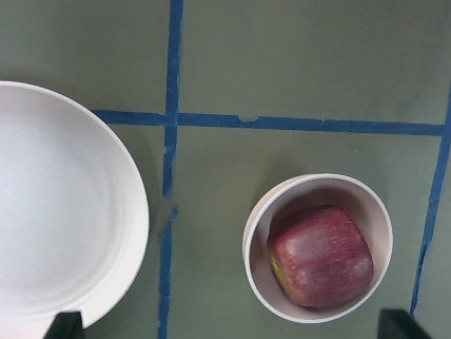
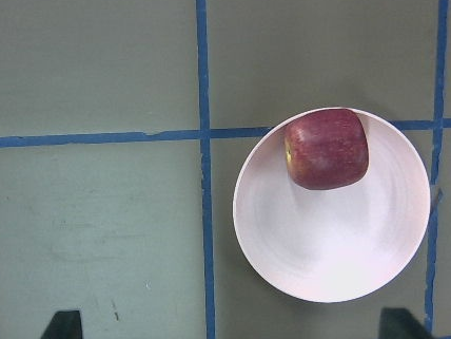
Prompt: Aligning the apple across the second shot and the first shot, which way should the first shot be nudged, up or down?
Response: up

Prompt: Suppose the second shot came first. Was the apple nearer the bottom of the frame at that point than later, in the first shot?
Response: no

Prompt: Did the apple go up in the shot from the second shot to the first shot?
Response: no

